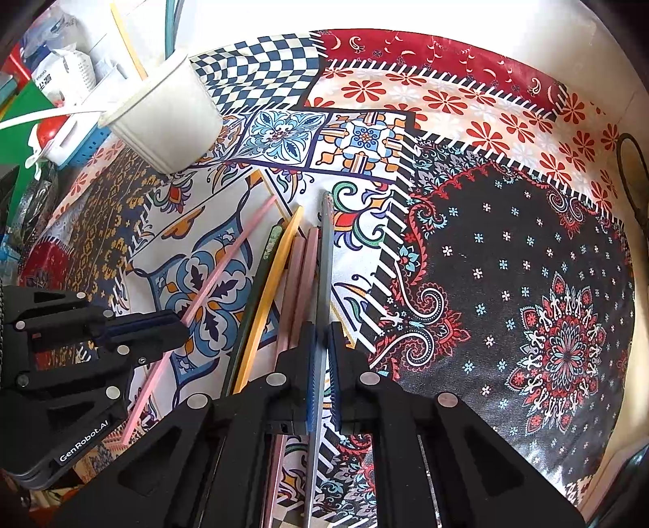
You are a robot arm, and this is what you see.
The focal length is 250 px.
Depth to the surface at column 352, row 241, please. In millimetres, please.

142 millimetres

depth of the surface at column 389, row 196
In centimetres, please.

14.7 centimetres

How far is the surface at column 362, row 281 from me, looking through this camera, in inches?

5.3 inches

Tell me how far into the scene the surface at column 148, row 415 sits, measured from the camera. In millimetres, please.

132 millimetres

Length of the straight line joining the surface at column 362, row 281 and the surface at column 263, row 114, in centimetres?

16.9 centimetres

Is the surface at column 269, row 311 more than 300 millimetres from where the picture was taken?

No

